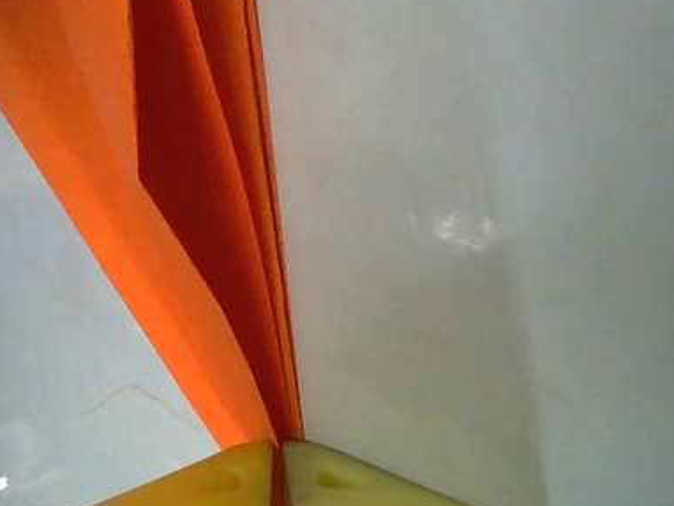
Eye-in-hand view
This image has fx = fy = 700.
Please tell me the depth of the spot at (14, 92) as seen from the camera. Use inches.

4.3 in

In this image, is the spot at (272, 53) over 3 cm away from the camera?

Yes

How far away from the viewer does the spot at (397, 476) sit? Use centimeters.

8.1 cm

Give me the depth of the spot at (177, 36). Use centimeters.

7.3 cm

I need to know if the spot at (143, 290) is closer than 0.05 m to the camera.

No

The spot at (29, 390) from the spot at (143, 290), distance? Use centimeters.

8.5 cm

